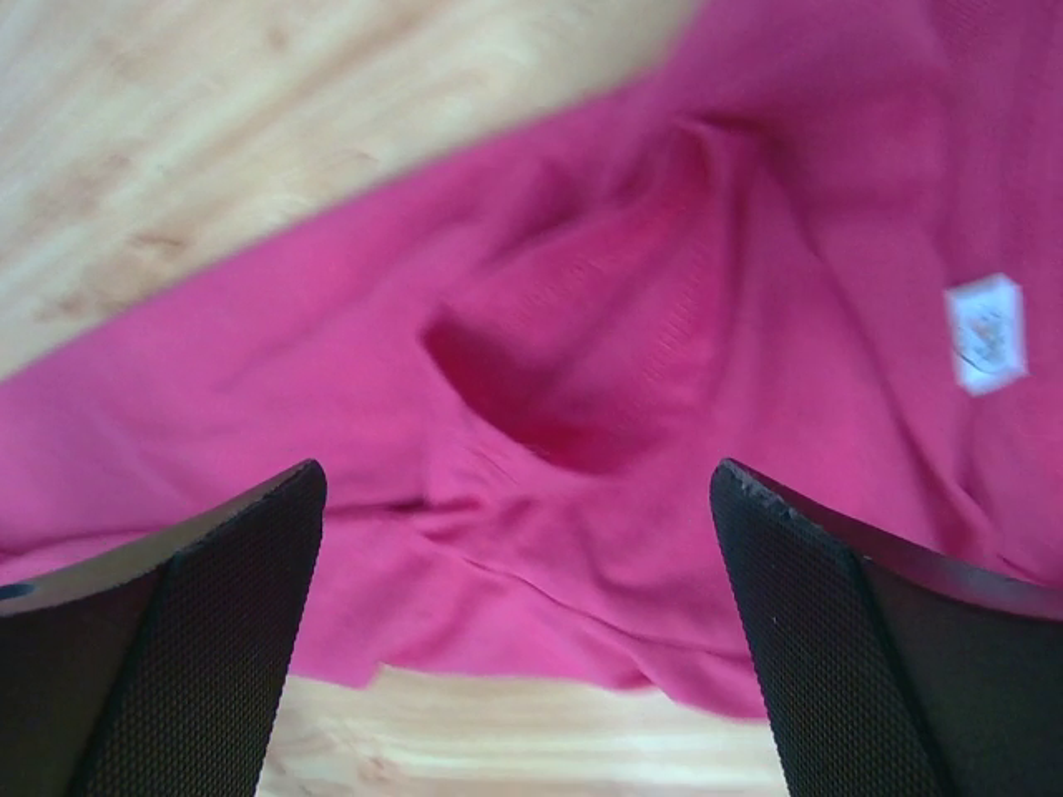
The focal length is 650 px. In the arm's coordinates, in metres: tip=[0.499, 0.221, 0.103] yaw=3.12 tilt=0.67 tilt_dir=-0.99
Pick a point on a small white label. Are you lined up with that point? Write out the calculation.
Small white label: pixel (987, 306)
Where the gripper would land if lowered straight down: (605, 399)
Offset right in the picture ≈ 0.099 m
Offset up in the picture ≈ 0.035 m
Picture right, in the arm's axes = (cos(yaw), sin(yaw)) = (cos(3.12), sin(3.12)) = (-1.000, 0.022)
Picture up, in the arm's axes = (-sin(yaw), cos(yaw)) = (-0.022, -1.000)
Move = offset right × picture right + offset up × picture up = 0.099 × (-1.000, 0.022) + 0.035 × (-0.022, -1.000) = (-0.100, -0.033) m
Target = tip + move = (0.499, 0.221) + (-0.100, -0.033) = (0.399, 0.188) m
Length of the move = √((-0.100)² + (-0.033)²) = 0.105 m
Lined up (within 0.02 m)? 0.105 ≥ 0.02, so no
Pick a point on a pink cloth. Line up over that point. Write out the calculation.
Pink cloth: pixel (519, 347)
Where the gripper would land if lowered straight down: (605, 399)
Offset right in the picture ≈ -0.030 m
Offset up in the picture ≈ 0.013 m
Picture right, in the arm's axes = (cos(yaw), sin(yaw)) = (cos(3.12), sin(3.12)) = (-1.000, 0.022)
Picture up, in the arm's axes = (-sin(yaw), cos(yaw)) = (-0.022, -1.000)
Move = offset right × picture right + offset up × picture up = -0.030 × (-1.000, 0.022) + 0.013 × (-0.022, -1.000) = (0.030, -0.014) m
Target = tip + move = (0.499, 0.221) + (0.030, -0.014) = (0.529, 0.207) m
Length of the move = √(0.030² + (-0.014)²) = 0.033 m
Lined up before the move (within 0.02 m)? 0.033 ≥ 0.02, so no
